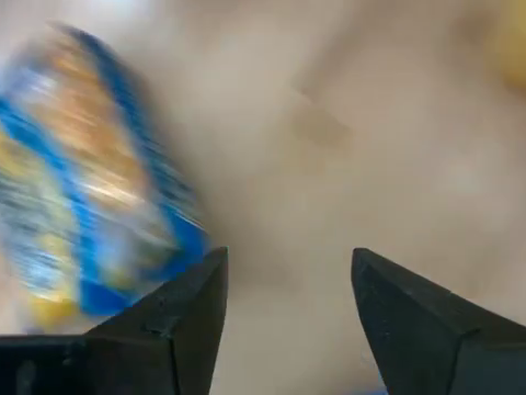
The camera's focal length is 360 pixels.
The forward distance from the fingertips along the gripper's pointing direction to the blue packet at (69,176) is 7 centimeters.
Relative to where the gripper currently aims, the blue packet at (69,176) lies 10 centimeters to the left and 1 centimeter up.
